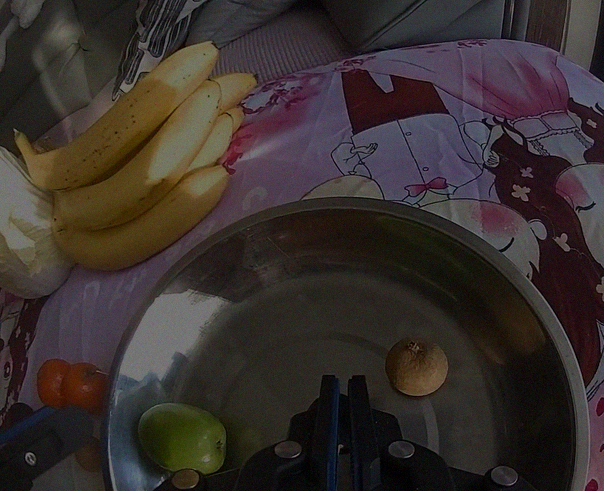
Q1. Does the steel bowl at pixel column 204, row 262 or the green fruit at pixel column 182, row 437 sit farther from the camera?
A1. the steel bowl

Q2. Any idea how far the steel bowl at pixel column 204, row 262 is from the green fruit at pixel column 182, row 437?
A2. 9.2 cm

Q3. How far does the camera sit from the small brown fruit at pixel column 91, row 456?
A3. 15.0 cm

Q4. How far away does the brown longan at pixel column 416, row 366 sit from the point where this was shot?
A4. 12.0 cm

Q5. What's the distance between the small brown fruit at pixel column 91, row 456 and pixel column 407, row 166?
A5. 28.5 cm

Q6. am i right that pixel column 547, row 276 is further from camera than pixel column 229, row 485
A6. yes

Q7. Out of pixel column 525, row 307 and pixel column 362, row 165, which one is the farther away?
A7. pixel column 362, row 165

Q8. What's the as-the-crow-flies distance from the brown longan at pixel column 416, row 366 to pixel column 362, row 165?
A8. 14.5 cm

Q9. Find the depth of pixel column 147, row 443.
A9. 13.1 cm

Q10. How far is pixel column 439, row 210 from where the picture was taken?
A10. 17.6 cm

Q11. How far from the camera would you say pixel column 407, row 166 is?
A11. 20.8 cm

